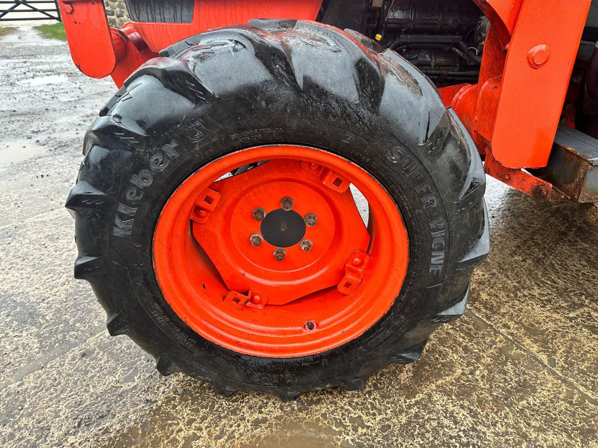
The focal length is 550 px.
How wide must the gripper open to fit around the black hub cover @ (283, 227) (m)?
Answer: 0.10 meters.
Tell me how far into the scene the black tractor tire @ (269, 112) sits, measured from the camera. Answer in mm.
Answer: 1014 millimeters.
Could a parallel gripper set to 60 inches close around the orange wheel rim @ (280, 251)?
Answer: Yep.
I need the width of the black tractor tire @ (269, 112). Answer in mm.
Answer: 774 millimeters.
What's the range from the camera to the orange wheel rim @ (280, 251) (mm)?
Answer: 1300 millimeters.
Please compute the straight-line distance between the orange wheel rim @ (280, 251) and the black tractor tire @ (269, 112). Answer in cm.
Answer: 39 centimeters.
